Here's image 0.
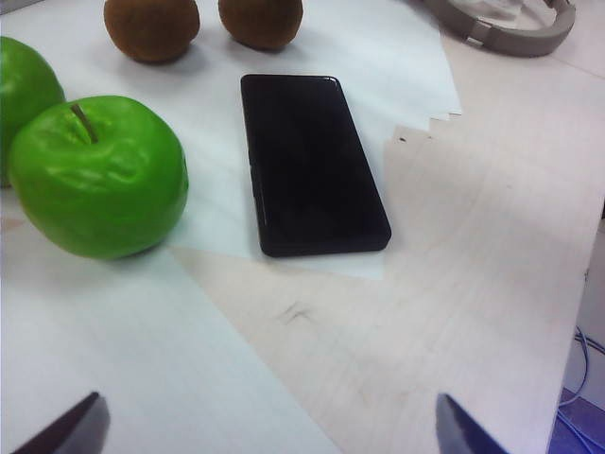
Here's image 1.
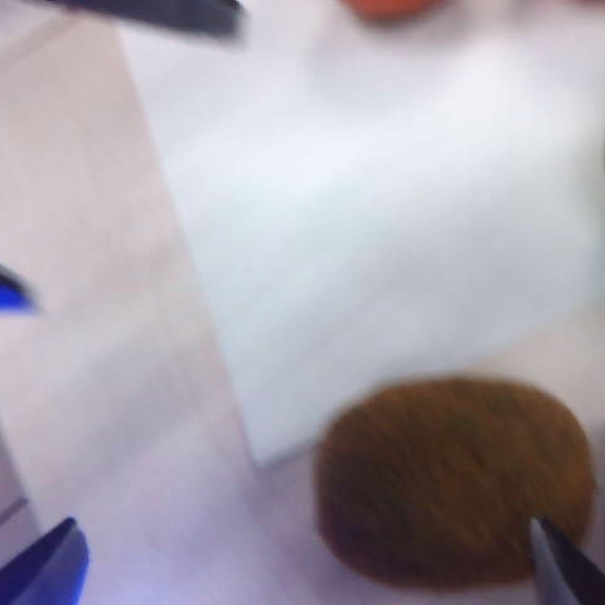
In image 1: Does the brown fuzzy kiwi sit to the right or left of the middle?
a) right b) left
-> a
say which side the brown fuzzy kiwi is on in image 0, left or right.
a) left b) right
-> a
